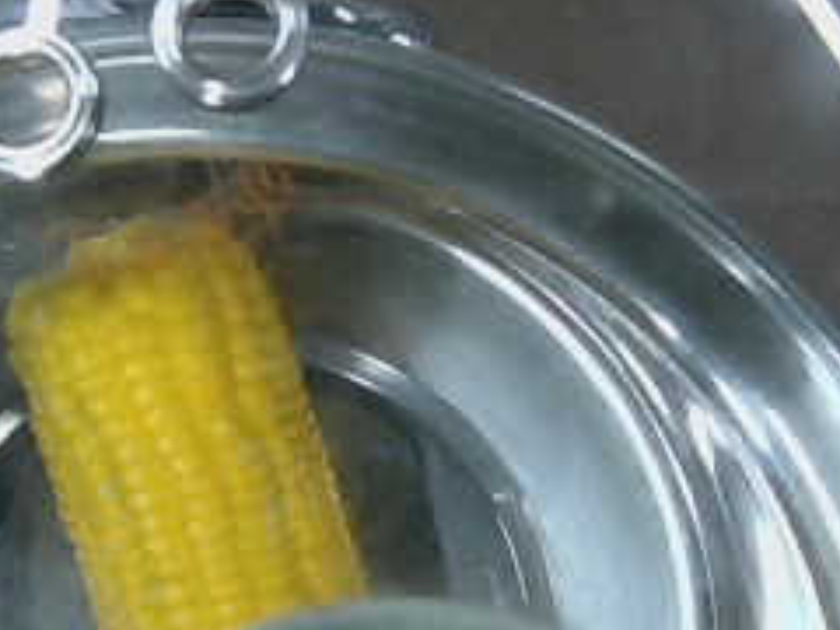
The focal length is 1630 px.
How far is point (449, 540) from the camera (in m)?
0.30
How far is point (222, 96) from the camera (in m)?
0.22
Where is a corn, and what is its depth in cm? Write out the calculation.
Pixel: (152, 351)
Endpoints: (54, 485), (306, 401)
Apparent size = sqrt((306 - 54)^2 + (485 - 401)^2) = 266 px
Actual size: about 4.6 cm
Depth = focal length * actual size / apparent size = 1630 * 4.6 / 266 = 28.2 cm
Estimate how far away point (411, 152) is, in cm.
23.0
